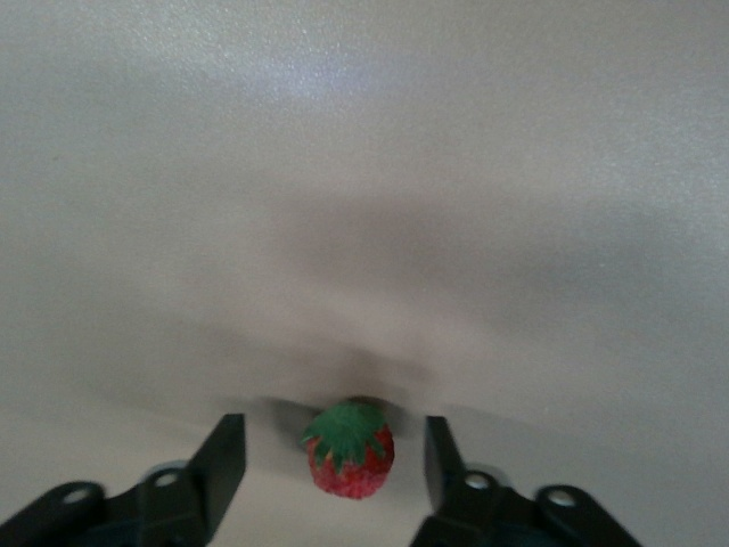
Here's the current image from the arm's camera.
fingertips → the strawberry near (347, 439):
19 mm
